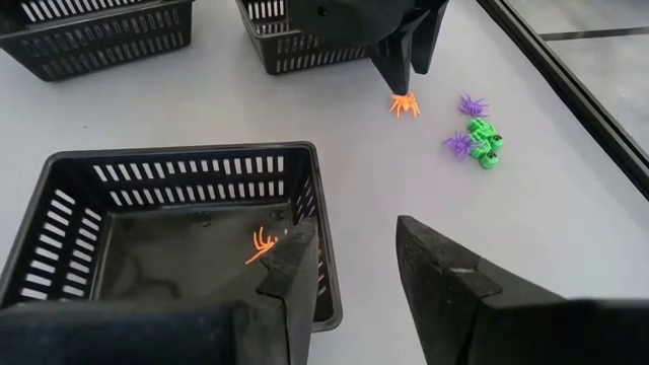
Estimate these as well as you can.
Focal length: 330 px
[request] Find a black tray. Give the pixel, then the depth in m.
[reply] (61, 213), 0.18 metres
